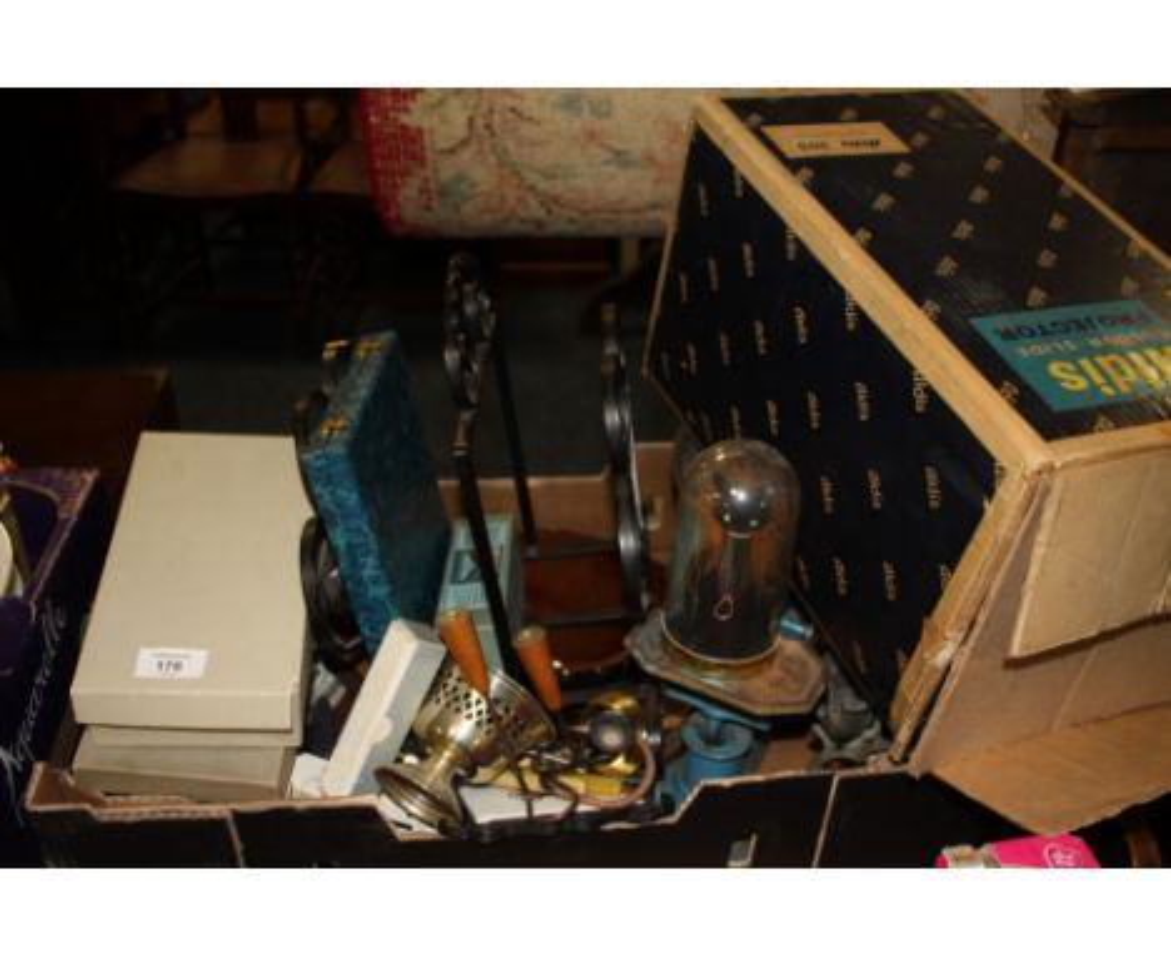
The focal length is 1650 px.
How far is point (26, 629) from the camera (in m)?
1.07
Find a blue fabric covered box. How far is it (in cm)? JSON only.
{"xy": [379, 491], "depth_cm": 108.9}
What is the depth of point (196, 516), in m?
1.16
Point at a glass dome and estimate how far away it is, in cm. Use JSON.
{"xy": [731, 551], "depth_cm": 110.6}
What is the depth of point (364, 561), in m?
1.07
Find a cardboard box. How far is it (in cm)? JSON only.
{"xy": [201, 591], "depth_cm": 110.6}
